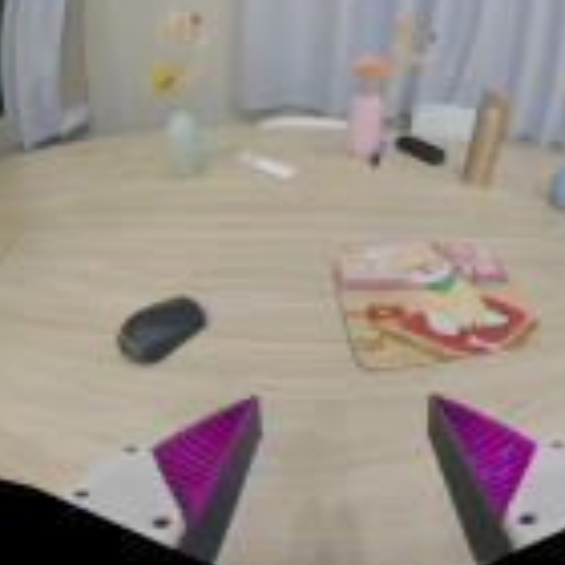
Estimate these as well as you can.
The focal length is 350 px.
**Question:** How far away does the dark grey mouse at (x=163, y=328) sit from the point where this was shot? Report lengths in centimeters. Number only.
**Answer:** 36.3

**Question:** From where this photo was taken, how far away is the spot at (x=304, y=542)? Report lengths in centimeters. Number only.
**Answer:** 22.6

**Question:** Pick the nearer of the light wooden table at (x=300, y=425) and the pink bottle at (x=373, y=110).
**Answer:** light wooden table

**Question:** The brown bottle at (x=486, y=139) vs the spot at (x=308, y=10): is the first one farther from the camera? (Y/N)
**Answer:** N

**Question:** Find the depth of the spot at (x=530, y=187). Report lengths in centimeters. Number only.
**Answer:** 67.9

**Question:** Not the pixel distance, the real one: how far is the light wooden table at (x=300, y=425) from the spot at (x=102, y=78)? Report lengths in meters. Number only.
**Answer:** 1.483

